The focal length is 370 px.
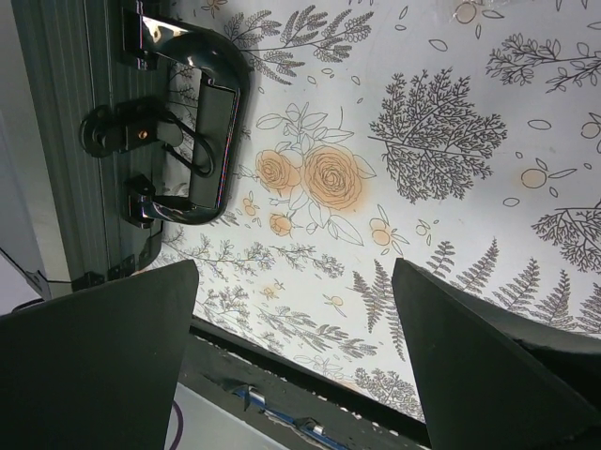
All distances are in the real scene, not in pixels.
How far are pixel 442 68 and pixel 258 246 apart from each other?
171 millimetres

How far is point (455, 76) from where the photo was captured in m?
0.152

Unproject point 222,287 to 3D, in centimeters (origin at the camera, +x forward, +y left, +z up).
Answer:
(33.0, 6.9, -5.5)

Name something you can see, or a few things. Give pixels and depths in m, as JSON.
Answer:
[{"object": "black fitting", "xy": [121, 131], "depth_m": 0.213}]

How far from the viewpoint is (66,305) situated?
0.226 feet

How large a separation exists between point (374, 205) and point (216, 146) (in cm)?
9.8

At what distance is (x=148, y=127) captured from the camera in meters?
0.226

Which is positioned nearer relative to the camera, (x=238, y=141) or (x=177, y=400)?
(x=238, y=141)

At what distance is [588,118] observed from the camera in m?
0.134

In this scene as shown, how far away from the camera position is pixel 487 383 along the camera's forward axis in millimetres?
77

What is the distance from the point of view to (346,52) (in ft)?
0.566

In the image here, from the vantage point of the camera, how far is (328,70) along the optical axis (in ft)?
0.595

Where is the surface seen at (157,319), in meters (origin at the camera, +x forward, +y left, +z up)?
(0.107, 0.041, -0.027)

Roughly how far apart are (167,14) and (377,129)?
0.147 metres

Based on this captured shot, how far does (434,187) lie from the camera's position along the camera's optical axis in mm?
179

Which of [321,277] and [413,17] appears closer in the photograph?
[413,17]

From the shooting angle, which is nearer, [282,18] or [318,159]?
[282,18]
